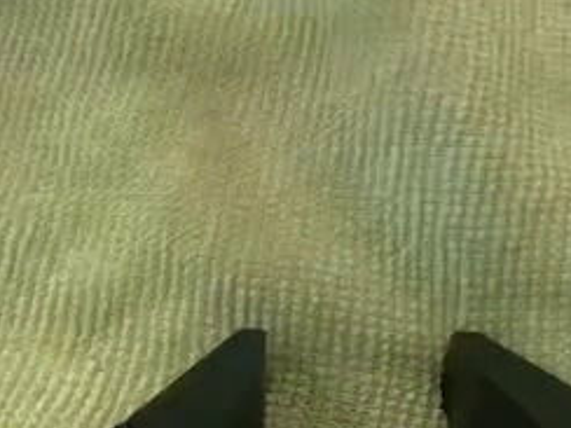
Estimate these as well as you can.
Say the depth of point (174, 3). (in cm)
12.8 cm
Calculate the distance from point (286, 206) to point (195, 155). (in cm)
1.7 cm
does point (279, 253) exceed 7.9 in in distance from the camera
nope
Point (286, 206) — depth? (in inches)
4.5 in
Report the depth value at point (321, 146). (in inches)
4.6 in
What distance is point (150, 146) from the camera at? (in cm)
11.9 cm
